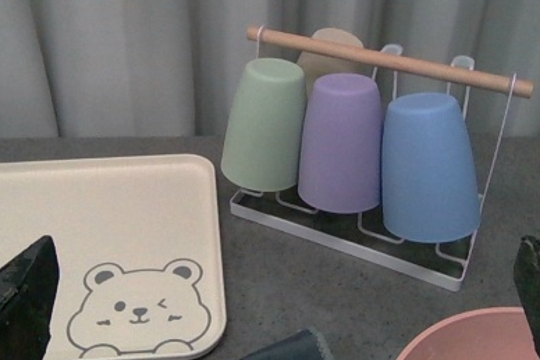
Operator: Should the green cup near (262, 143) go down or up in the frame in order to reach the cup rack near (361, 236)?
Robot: Down.
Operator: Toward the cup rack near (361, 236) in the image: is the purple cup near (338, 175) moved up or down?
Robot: Down.
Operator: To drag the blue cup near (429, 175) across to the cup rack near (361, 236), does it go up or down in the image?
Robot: Down.
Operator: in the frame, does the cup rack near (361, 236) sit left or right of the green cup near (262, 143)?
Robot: Right.
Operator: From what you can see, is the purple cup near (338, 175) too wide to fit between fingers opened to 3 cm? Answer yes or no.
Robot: Yes.
